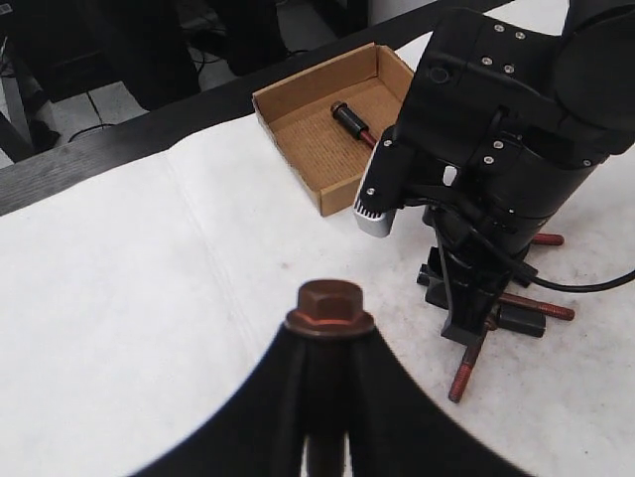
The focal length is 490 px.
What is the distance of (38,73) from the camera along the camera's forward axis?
1560 mm

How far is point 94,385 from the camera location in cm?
38.7

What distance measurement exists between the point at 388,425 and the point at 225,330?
0.349 metres

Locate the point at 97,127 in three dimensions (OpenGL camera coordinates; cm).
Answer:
(-69.4, 28.1, -155.2)

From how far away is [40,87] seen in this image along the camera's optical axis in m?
1.657

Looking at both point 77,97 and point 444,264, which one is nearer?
point 444,264

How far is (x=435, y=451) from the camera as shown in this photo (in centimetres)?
6.5

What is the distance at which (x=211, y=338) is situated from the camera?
0.402 m

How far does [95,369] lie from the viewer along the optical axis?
394mm

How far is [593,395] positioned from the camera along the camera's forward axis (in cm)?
36.0

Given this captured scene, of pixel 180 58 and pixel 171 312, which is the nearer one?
pixel 171 312

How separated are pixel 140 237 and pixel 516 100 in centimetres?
35.4

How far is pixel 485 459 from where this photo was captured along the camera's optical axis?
0.209 feet

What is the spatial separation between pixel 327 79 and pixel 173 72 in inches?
22.48

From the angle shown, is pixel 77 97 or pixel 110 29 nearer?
pixel 110 29

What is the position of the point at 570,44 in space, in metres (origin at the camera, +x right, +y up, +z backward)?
(0.109, 0.075, -0.214)

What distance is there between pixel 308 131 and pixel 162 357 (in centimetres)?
26.7

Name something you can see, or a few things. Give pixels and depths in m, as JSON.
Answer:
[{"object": "copper-coloured hex-head bolt", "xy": [329, 303], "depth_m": 0.108}]
